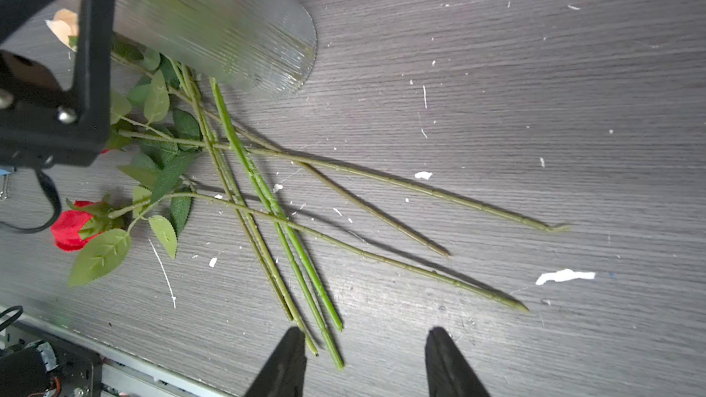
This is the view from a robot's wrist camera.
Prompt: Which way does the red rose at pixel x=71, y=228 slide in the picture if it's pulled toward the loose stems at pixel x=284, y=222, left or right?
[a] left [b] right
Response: b

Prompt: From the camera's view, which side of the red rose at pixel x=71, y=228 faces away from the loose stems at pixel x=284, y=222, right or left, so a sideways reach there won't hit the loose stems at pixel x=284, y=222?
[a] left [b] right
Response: a

